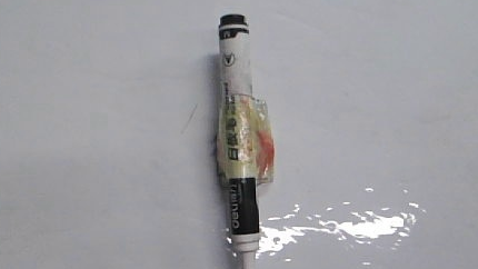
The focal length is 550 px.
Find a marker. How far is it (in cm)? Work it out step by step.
Pixel: (236, 133)
Edge pixels: (237, 14), (240, 259)
Size in pixels = sqrt((240 - 237)^2 + (259 - 14)^2) = 245 px
Real size ≈ 12.0 cm
Depth = focal length * real size / size in pixels = 550 * 12.0 / 245 = 26.9 cm
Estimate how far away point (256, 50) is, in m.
0.295
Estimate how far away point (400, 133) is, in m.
0.301
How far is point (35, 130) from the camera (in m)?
0.282
